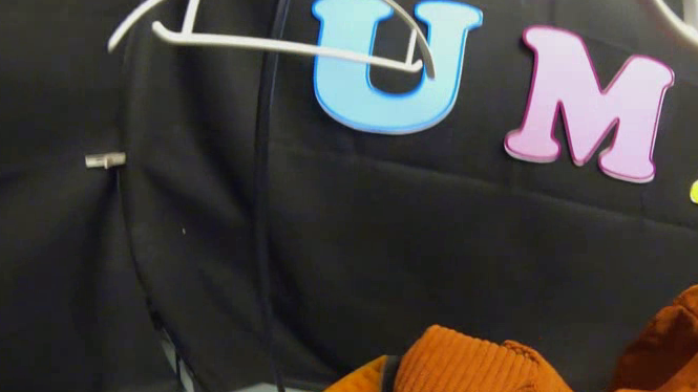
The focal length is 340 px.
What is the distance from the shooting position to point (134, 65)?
2.183 ft

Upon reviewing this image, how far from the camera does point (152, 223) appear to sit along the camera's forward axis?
2.591 feet

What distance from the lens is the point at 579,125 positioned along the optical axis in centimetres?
49.4

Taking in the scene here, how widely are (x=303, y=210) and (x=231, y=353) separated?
623 millimetres

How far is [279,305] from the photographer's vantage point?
2.481 ft

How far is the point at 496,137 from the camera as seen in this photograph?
0.542m

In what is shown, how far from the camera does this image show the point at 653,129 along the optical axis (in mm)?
449

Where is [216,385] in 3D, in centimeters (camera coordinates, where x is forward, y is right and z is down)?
(90.8, -47.9, 71.0)

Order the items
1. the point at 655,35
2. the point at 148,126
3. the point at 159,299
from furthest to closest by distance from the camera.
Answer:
the point at 159,299
the point at 148,126
the point at 655,35

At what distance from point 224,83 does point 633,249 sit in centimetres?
96.3

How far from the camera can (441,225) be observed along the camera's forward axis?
608 millimetres

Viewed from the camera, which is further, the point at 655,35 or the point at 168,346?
the point at 168,346

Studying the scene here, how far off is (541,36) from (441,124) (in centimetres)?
27.1

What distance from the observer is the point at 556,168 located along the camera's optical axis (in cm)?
52.4

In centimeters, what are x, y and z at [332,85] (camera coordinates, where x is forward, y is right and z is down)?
(58.9, -3.6, -23.0)

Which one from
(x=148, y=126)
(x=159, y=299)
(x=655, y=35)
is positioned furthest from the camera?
(x=159, y=299)

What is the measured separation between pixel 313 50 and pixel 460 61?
14.23 inches

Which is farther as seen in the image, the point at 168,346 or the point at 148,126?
the point at 168,346

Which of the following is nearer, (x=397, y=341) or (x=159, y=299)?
(x=397, y=341)

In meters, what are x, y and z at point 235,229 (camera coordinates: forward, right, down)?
(0.763, -0.271, 0.087)

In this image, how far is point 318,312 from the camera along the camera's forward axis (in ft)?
2.403

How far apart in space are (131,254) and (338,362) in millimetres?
652

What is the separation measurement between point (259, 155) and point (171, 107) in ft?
1.460
